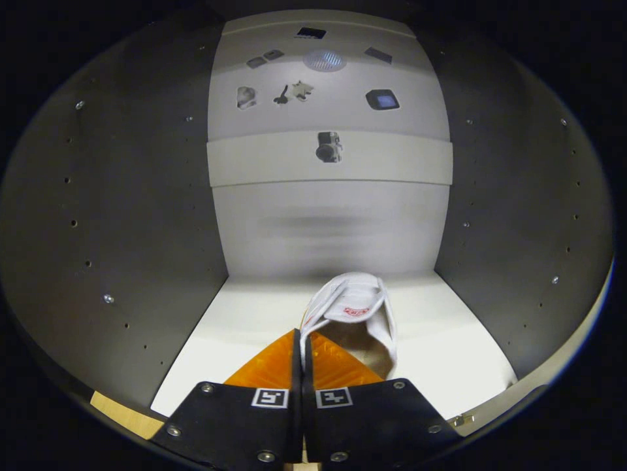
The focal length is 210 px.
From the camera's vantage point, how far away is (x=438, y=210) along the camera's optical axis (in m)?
0.275

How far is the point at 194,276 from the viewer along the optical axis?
0.733 feet

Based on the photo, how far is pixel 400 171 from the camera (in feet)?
0.843

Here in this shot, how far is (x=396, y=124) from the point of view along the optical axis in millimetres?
235

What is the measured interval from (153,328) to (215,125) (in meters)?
0.286

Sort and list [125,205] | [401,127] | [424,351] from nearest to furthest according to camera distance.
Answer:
[125,205]
[424,351]
[401,127]

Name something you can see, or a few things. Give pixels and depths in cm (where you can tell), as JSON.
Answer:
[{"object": "white slip-on shoe", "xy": [360, 311]}, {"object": "open shoe cabinet", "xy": [246, 320], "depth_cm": 22.6}]

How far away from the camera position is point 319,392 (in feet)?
0.204

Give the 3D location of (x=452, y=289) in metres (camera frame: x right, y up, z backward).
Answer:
(0.204, -0.087, -0.257)

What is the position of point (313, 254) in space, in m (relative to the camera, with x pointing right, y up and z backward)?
(0.000, -0.030, -0.302)

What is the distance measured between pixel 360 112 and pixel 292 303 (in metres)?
0.299

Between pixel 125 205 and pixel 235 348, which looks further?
pixel 235 348

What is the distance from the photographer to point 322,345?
4.60 inches

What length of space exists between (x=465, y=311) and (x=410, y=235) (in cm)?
14.7

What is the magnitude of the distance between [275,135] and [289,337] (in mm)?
253

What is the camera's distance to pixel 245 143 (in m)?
0.244

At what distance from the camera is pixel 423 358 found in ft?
0.514

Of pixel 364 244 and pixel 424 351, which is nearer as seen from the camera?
pixel 424 351
